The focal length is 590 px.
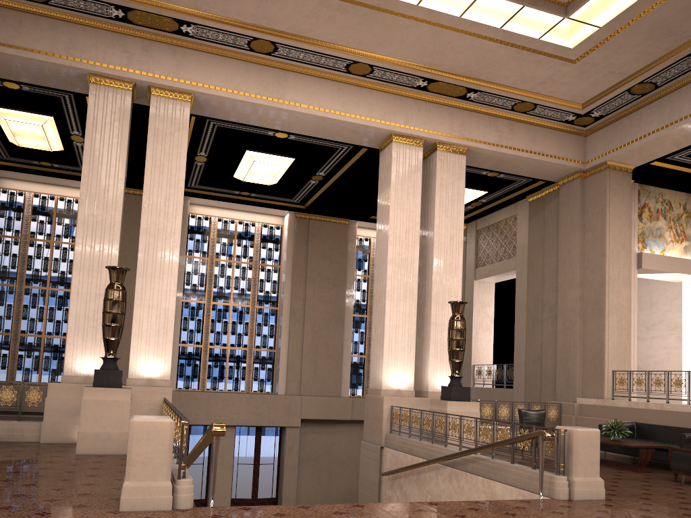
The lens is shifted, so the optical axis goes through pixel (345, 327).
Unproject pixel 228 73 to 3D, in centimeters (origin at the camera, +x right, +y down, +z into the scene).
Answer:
(-218, -472, 1105)

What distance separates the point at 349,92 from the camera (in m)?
11.8

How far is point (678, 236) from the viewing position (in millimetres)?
14810

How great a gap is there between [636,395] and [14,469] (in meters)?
12.8

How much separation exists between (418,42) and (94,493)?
9079 millimetres

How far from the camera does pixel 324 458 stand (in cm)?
1859

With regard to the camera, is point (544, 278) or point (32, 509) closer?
point (32, 509)

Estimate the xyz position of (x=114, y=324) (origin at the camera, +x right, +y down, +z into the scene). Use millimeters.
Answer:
(-3476, -47, 8942)

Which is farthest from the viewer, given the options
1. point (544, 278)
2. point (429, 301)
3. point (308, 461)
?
point (308, 461)

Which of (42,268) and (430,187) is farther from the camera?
(42,268)

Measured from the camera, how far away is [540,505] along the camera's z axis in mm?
6388

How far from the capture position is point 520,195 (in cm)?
1600

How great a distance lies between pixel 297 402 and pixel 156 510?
1249 cm

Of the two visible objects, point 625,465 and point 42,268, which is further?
point 42,268

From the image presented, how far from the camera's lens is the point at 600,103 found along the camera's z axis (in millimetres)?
12385

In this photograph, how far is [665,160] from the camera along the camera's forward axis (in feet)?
44.0

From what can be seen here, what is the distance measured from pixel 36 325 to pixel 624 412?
14975 millimetres

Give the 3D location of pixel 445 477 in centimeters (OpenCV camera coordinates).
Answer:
(153, 230, 913)

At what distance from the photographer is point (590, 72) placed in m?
11.4

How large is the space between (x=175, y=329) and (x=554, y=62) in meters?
11.8

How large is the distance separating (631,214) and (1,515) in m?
14.2

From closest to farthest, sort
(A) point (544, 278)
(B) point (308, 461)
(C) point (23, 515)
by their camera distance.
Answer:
(C) point (23, 515) → (A) point (544, 278) → (B) point (308, 461)

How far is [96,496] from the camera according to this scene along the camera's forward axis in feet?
19.0
